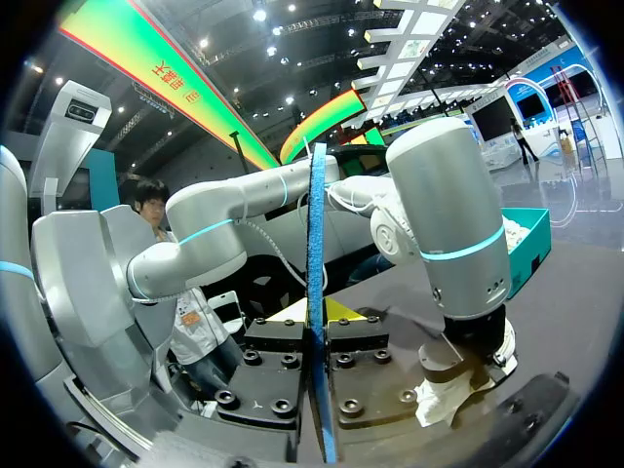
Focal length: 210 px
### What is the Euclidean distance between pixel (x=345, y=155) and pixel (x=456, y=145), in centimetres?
Best guess: 267.6 centimetres.

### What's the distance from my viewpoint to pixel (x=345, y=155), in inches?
I'd estimate 103.9 inches.

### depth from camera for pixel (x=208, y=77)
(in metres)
Estimated at 3.720 metres.

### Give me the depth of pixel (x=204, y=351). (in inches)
It's 31.4 inches away.

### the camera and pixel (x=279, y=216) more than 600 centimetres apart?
no

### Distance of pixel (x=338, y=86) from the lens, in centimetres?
It's roughly 599.8 centimetres from the lens.

